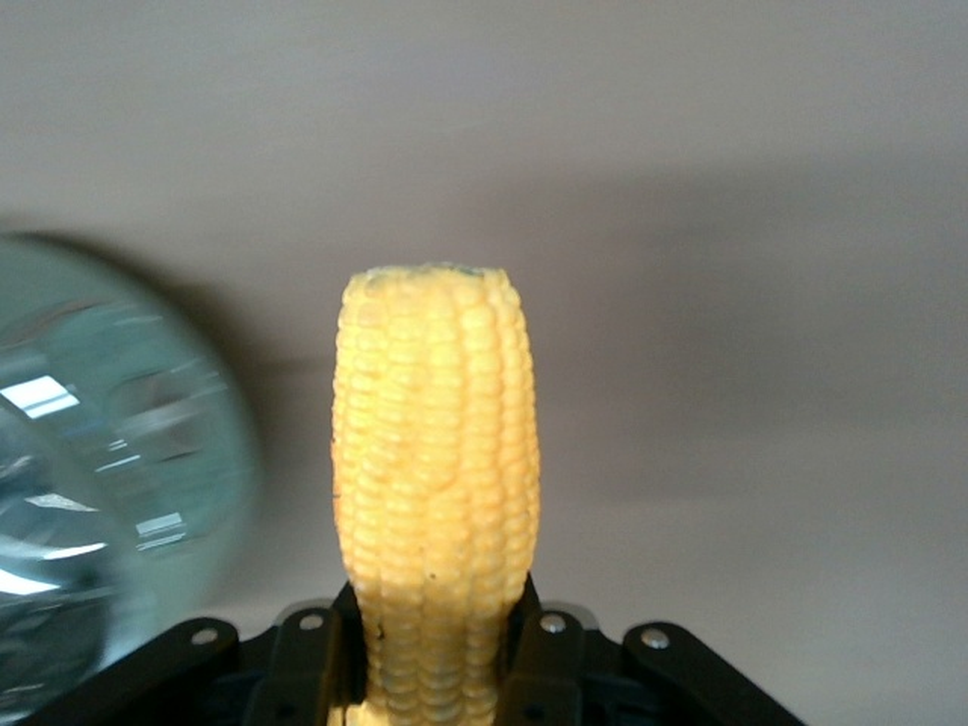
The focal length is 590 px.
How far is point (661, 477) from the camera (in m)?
0.37
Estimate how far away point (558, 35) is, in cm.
27.3
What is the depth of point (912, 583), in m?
0.40
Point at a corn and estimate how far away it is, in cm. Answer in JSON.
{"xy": [434, 431], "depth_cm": 11.1}
